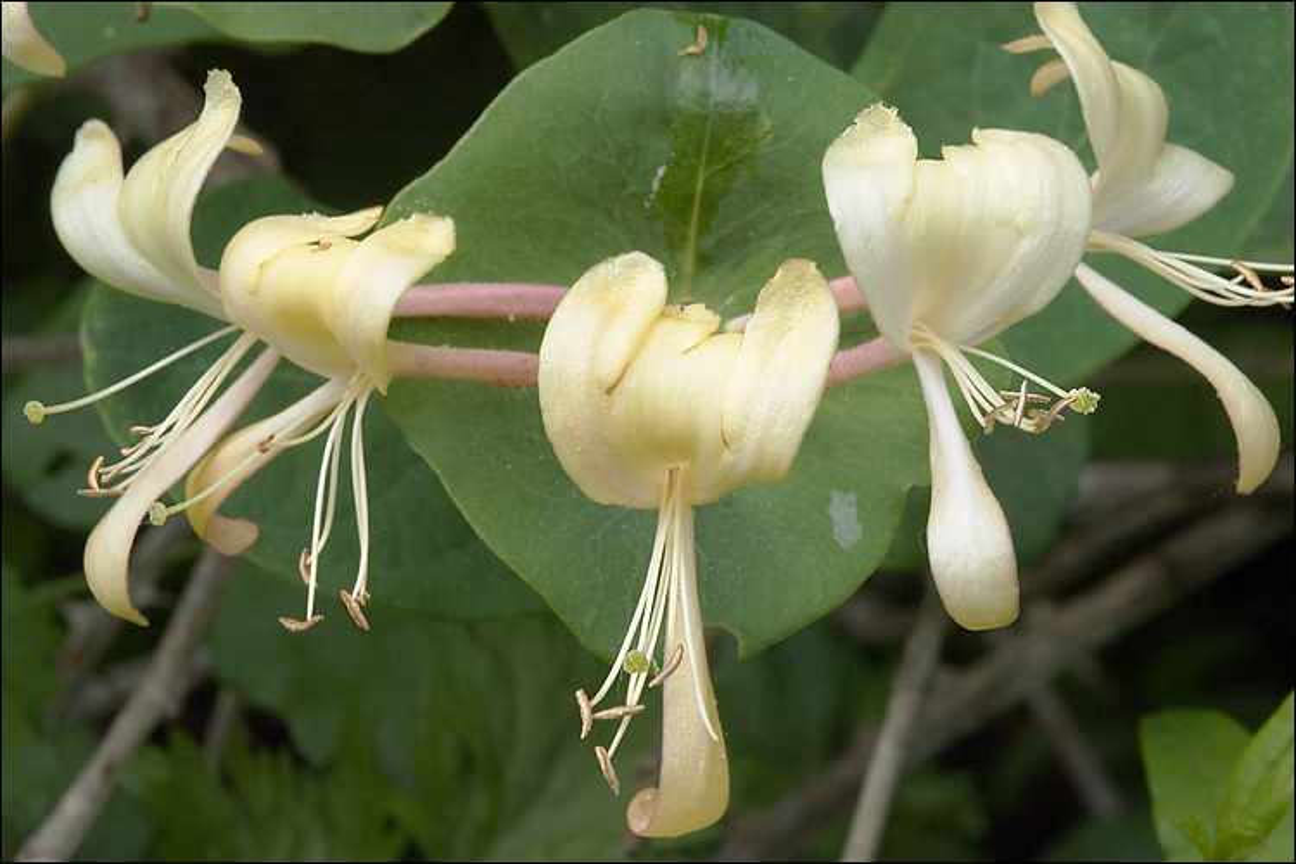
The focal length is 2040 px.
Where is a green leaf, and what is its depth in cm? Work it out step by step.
Location: (714, 249)
Endpoints: (621, 21), (740, 654)
Apparent size = sqrt((740 - 621)**2 + (654 - 21)**2) = 644 px
Actual size ~ 5.7 cm
Depth = focal length * actual size / apparent size = 2040 * 5.7 / 644 = 18.1 cm
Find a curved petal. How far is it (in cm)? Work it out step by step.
Location: (681, 719)
Endpoints: (681, 833), (692, 512)
Apparent size = sqrt((692 - 681)**2 + (833 - 512)**2) = 321 px
Actual size ~ 2.5 cm
Depth = focal length * actual size / apparent size = 2040 * 2.5 / 321 = 15.9 cm
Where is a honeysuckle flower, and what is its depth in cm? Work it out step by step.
Location: (679, 460)
Endpoints: (659, 263), (659, 833)
Apparent size = 833 - 263 = 570 px
Actual size ~ 4.2 cm
Depth = focal length * actual size / apparent size = 2040 * 4.2 / 570 = 15.0 cm
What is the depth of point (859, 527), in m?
0.178
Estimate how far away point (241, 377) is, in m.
0.175
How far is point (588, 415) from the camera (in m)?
0.150
